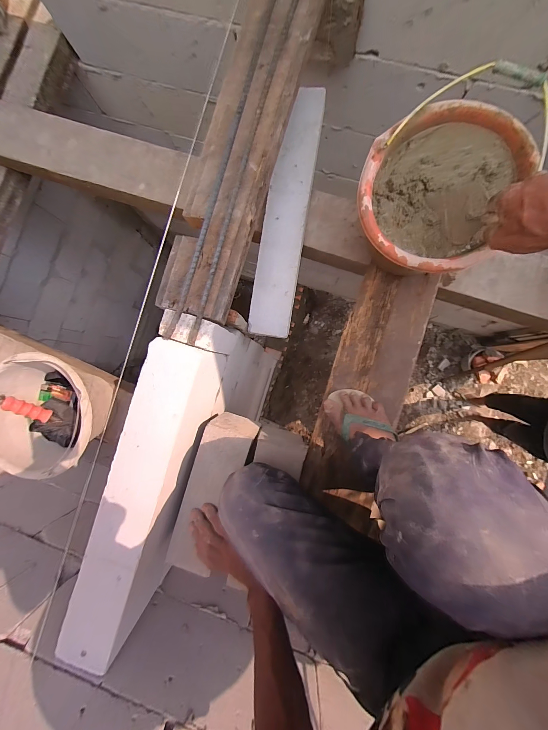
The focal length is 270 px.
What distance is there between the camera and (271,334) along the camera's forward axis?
0.638m

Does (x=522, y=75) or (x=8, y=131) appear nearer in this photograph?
(x=522, y=75)

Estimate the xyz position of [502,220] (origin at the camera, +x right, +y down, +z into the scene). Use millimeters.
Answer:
(285, -181, 334)

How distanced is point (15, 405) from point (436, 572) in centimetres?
80.4

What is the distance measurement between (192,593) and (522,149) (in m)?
1.132

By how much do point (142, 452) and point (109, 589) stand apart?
0.244m

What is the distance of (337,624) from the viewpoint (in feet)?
1.177

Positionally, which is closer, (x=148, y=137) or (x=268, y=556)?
(x=268, y=556)

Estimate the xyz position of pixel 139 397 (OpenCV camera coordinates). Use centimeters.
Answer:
(-23.1, 5.7, 45.9)

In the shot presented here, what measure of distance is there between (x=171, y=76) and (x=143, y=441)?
114.5cm

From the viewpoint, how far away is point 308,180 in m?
0.627

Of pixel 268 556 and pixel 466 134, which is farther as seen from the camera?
pixel 466 134

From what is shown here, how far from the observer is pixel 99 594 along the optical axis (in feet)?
1.521

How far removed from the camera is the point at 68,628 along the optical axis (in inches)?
18.37

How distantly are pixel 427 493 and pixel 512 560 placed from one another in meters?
0.051

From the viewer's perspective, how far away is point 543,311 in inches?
25.13

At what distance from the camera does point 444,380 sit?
2.233 metres

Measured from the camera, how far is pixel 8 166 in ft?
2.824

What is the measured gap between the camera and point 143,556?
475mm

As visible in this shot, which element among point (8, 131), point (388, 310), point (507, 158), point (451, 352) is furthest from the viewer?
point (451, 352)

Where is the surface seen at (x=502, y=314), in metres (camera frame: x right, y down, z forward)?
(0.569, -0.125, 0.664)

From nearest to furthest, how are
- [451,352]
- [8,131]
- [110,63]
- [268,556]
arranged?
[268,556] < [8,131] < [110,63] < [451,352]

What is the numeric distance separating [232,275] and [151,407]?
27.3 centimetres
